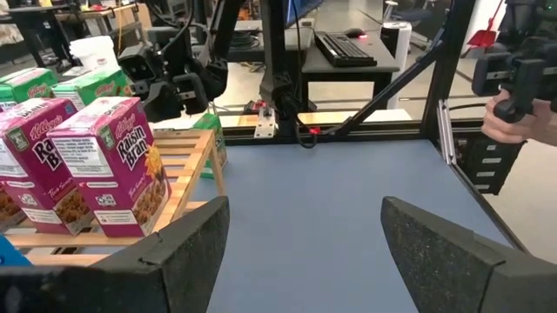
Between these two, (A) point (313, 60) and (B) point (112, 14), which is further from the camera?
(B) point (112, 14)

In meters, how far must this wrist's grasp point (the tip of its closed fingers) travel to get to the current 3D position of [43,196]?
0.265

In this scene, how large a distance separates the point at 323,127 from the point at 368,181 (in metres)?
0.227

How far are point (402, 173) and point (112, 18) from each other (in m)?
5.391

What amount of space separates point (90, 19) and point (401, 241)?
5.203 meters

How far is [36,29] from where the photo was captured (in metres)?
3.524

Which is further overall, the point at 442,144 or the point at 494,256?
the point at 442,144

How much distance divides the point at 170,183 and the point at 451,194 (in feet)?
1.683

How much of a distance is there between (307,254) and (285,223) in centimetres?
7.6

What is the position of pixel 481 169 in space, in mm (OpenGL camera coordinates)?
(537, -26, -747)

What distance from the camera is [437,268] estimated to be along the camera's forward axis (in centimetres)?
7.4

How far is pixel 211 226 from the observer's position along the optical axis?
0.280 ft

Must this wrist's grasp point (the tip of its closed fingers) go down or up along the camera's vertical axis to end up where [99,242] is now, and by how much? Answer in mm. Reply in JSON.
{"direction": "down", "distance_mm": 63}

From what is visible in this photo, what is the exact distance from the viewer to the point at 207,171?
628 mm

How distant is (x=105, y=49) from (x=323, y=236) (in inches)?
156.39

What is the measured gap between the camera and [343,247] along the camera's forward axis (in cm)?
46.1

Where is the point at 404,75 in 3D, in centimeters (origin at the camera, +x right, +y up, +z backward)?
(28.1, 19.2, -63.9)

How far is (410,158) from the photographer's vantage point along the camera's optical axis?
0.651m

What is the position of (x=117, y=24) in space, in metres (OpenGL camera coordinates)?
(-2.644, 2.175, -4.500)

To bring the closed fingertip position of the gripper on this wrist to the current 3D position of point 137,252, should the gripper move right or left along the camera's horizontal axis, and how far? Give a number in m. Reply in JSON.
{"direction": "left", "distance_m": 0.043}

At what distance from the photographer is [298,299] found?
0.393m

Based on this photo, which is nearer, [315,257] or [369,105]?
[315,257]

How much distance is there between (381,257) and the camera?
1.447 ft

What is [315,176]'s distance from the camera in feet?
2.018

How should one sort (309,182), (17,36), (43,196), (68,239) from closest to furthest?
(43,196)
(68,239)
(309,182)
(17,36)

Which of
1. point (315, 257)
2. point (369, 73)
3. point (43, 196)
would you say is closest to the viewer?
point (43, 196)

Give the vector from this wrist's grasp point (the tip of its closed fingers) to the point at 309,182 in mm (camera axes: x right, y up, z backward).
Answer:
(51, -29, -493)
